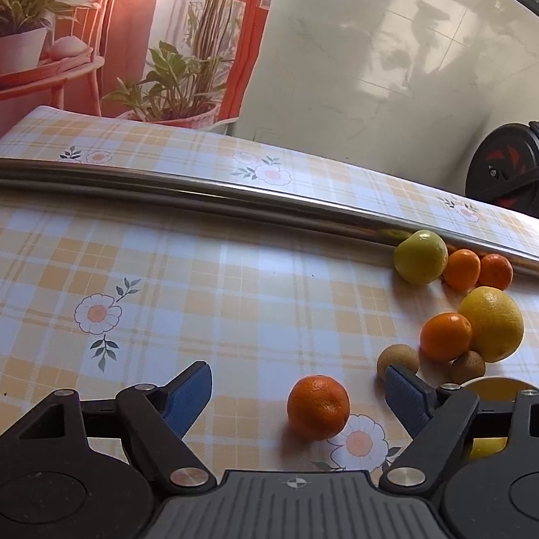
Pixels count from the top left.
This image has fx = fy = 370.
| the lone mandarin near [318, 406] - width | 3.4 cm |
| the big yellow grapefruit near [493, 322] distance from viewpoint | 24.9 cm |
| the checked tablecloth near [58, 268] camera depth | 21.9 cm |
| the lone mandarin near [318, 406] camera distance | 18.1 cm |
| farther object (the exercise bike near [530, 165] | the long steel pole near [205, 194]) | the exercise bike |
